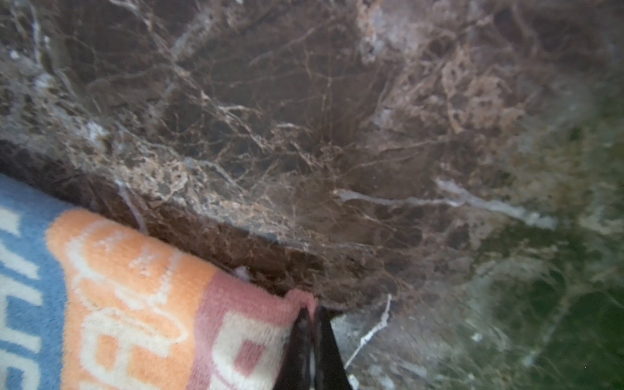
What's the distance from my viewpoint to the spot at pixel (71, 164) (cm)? It's 9.3 cm away.
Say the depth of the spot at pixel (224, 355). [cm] Depth: 8.5 cm.
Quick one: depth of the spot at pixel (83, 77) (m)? It's about 0.085 m away.
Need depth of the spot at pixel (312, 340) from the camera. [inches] 2.9 in.
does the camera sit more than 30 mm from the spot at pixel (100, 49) Yep.
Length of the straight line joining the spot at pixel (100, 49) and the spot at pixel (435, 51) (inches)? The distance is about 4.8 in.
